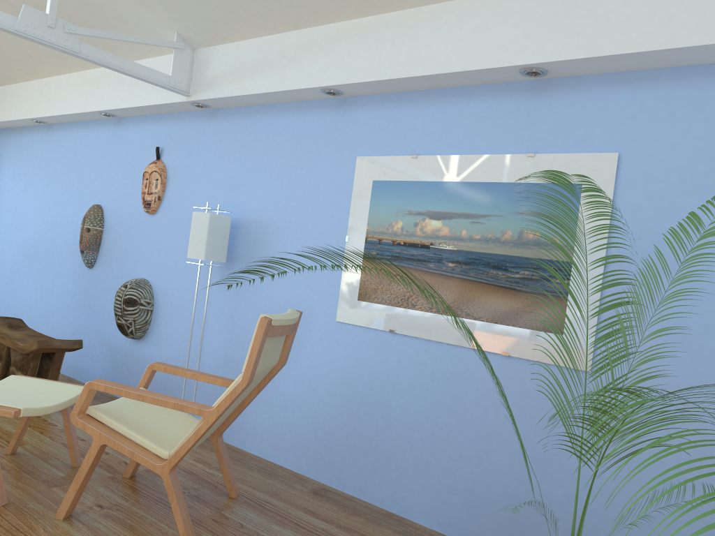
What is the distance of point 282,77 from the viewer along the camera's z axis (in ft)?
11.9

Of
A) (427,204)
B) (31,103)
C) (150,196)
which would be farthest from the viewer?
(31,103)

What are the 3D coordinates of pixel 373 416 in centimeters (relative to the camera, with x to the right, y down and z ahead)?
(8, 79, 330)

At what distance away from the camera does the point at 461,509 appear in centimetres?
295

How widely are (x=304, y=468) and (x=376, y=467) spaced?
1.69ft

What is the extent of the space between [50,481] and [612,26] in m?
3.27

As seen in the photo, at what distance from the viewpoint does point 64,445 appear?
3552mm

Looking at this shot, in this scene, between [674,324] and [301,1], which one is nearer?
[674,324]

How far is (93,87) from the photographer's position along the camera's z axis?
4.98 m

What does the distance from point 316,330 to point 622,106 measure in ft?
6.46

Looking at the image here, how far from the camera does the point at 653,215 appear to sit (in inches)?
99.5

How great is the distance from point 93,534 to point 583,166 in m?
2.59

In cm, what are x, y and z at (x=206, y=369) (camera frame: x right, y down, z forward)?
(-102, 68, 416)

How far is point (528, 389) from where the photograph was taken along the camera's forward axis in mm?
2789

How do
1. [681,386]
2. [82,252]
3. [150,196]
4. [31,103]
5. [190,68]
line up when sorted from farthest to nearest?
1. [31,103]
2. [82,252]
3. [150,196]
4. [190,68]
5. [681,386]

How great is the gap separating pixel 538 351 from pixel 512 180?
0.80 meters

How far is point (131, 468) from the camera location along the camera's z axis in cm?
319

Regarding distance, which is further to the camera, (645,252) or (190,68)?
(190,68)

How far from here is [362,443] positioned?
333 centimetres

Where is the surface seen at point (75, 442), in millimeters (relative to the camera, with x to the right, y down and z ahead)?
(-1492, 920, 3271)

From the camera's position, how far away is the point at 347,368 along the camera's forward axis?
3.43 meters

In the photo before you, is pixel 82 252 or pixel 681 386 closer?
pixel 681 386

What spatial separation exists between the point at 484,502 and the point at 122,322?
9.63 feet
